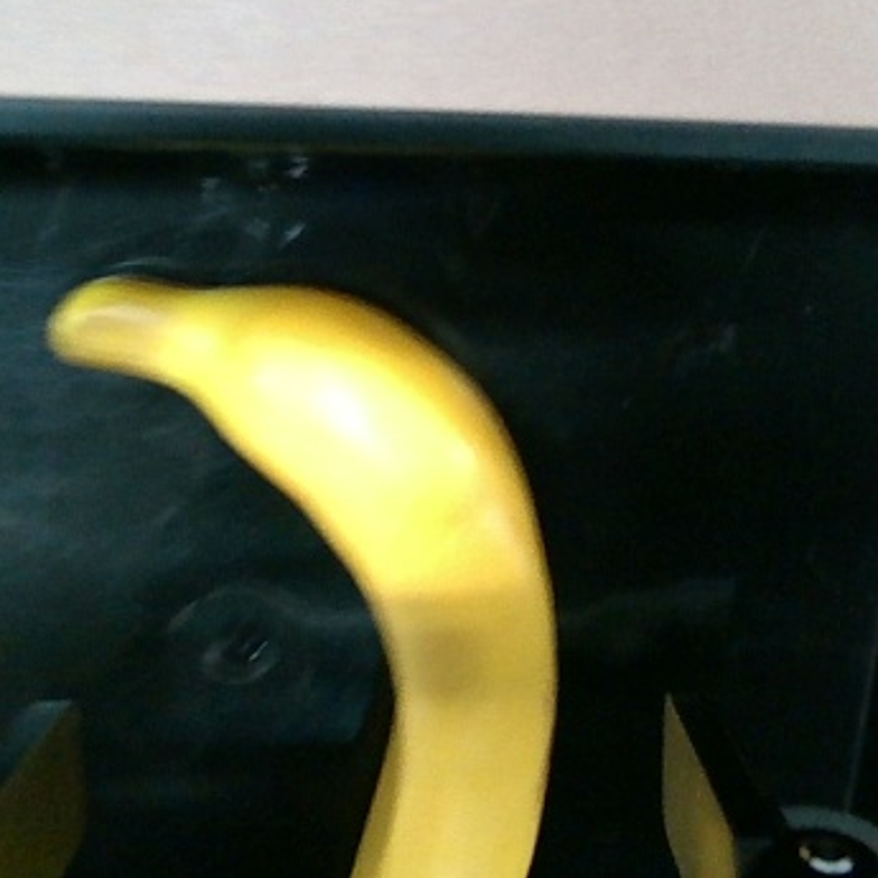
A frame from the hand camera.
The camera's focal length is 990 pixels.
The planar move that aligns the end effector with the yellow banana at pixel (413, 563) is 1 centimetre right and 2 centimetres up.
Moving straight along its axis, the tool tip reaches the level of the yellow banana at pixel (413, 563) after 2 centimetres.
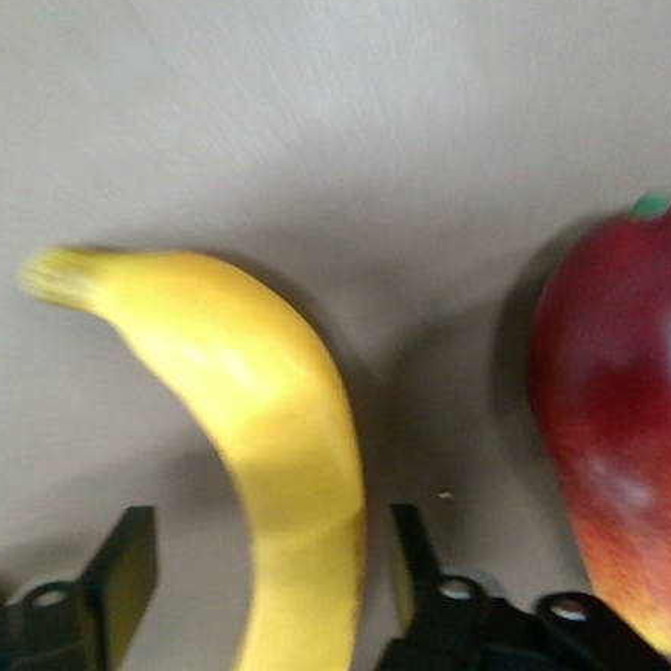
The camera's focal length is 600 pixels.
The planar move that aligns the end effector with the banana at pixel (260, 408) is 0 centimetres left and 4 centimetres up.
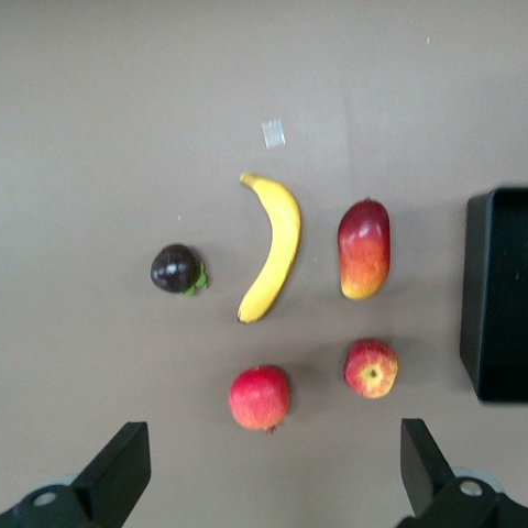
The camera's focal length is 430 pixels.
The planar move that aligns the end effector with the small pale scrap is 3 centimetres left and 20 centimetres up.
